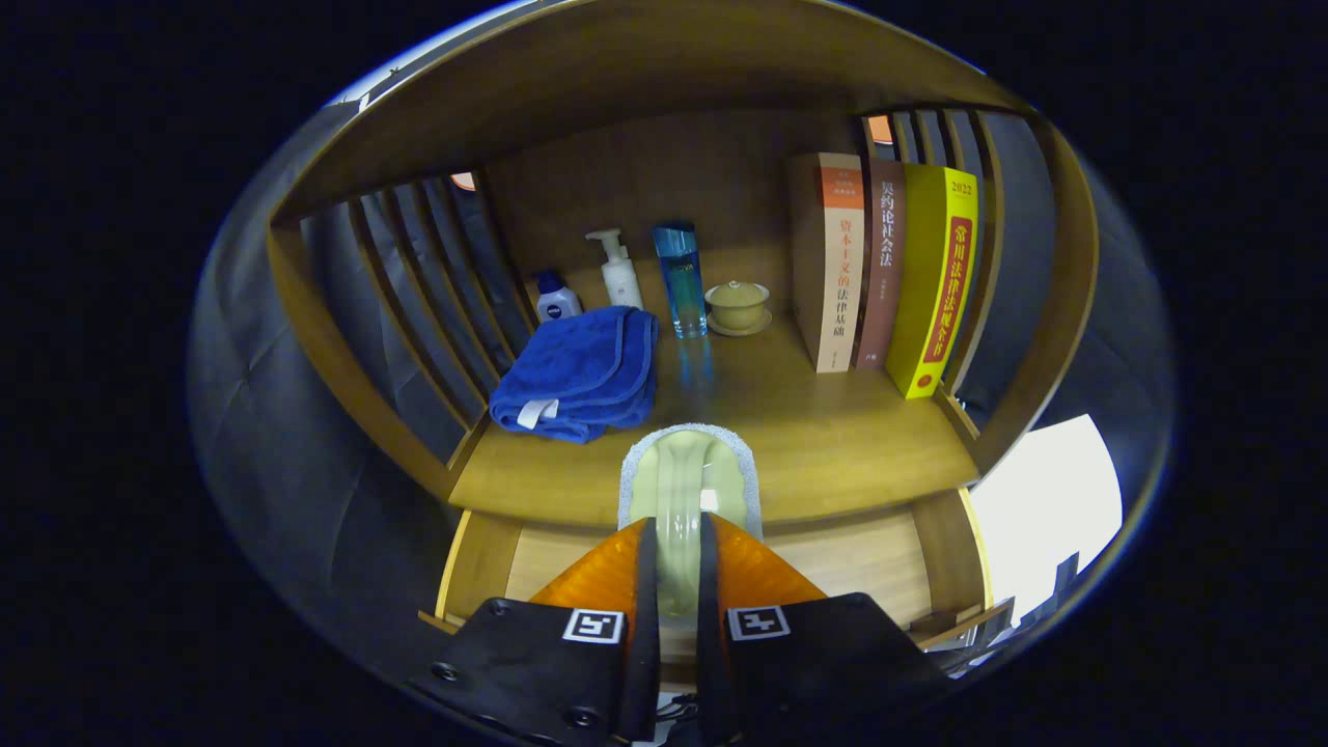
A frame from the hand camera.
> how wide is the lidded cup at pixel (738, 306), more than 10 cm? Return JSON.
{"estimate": false}
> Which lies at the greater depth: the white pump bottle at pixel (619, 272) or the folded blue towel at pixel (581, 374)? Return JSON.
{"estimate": "white pump bottle"}
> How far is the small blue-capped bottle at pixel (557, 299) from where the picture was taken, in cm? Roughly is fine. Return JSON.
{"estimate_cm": 47}
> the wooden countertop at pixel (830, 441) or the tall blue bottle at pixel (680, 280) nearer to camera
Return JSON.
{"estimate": "wooden countertop"}
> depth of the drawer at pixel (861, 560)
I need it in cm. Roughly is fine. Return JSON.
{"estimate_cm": 29}
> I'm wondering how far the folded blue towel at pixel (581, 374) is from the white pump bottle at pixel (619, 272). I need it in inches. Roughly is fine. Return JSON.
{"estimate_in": 8}
